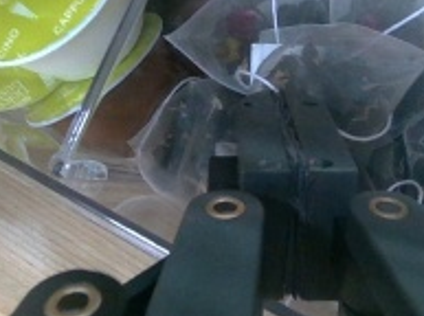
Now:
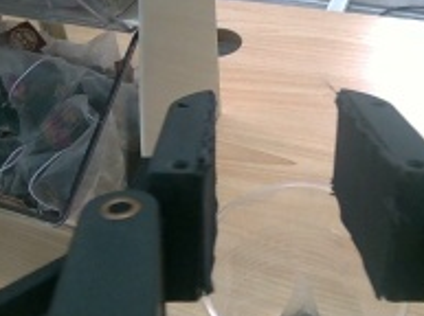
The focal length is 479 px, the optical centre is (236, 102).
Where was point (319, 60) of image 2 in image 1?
out of view
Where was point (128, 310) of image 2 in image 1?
on the gripper
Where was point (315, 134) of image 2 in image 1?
out of view
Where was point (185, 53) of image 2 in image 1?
out of view
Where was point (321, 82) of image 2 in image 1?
out of view
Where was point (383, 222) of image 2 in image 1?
on the gripper
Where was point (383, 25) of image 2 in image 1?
out of view
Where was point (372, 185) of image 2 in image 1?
on the gripper
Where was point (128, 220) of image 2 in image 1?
on the gripper
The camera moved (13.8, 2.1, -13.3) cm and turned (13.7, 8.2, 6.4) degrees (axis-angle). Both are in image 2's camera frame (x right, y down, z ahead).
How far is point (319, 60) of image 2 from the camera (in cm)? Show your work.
Same point in image 1: out of view, so can't triangulate
Depth by eye ≈ 41.4 cm
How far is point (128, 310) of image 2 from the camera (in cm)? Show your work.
Same point in image 1: it moves with the camera, so can't triangulate
Depth by eye ≈ 5.2 cm
